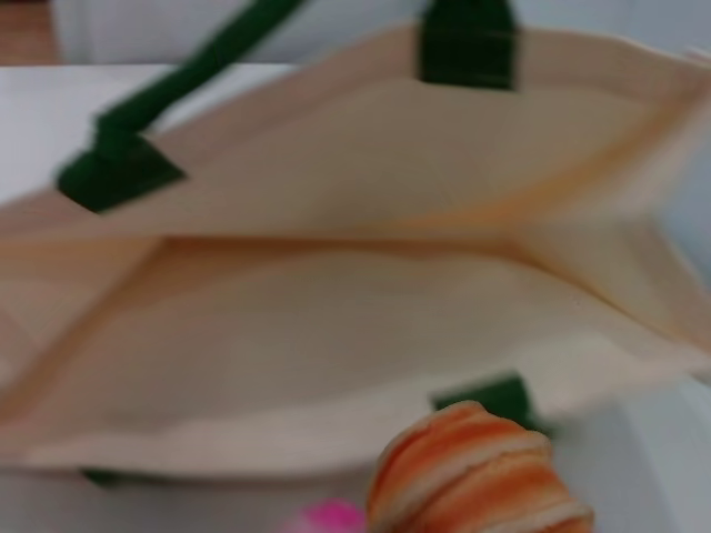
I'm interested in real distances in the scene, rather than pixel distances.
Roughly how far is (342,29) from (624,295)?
642mm

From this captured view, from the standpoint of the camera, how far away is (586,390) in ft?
0.907

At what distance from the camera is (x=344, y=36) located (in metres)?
0.859

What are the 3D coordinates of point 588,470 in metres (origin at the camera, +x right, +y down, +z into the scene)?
(0.117, 0.105, 0.353)

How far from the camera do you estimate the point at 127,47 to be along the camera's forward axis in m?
0.777

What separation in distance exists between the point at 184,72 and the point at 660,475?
0.999ft

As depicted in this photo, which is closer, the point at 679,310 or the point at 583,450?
the point at 679,310

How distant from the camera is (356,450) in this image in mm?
295

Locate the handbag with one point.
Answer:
(333, 321)

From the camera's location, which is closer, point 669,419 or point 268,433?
point 268,433

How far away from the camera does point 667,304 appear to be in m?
0.297

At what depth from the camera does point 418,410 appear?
30.5 cm

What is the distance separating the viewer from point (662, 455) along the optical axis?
14.30 inches

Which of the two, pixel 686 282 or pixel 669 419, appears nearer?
pixel 686 282

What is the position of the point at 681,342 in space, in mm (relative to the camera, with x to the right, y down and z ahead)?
(136, 32, 290)

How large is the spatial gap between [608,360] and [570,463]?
91 mm

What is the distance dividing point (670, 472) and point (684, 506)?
0.020 metres

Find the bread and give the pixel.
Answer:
[473, 478]

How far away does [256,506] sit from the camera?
314mm
